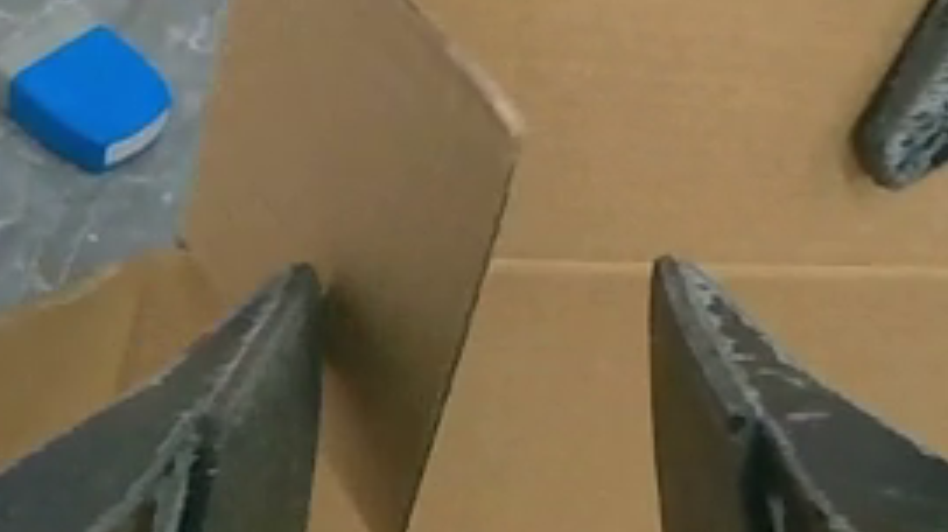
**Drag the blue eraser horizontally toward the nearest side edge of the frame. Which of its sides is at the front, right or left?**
left

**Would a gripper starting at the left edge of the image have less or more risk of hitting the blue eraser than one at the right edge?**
more

